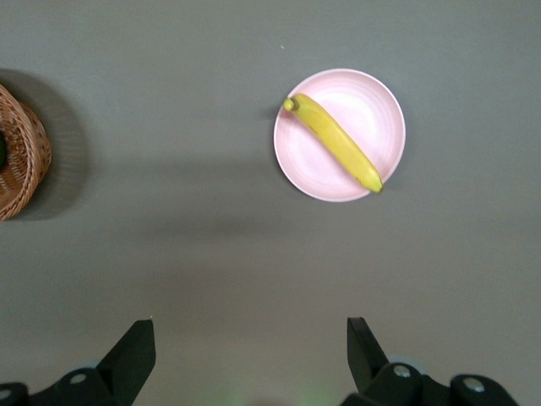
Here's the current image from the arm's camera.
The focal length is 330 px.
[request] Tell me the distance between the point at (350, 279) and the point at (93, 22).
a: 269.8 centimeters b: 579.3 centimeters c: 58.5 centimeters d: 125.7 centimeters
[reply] c
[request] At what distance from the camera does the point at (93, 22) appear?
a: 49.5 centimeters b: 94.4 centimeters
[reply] a
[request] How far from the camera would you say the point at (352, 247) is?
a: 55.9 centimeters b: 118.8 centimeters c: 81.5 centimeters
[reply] a
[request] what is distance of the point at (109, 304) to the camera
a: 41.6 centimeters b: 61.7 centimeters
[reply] b
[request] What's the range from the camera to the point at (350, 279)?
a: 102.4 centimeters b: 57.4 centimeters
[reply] b
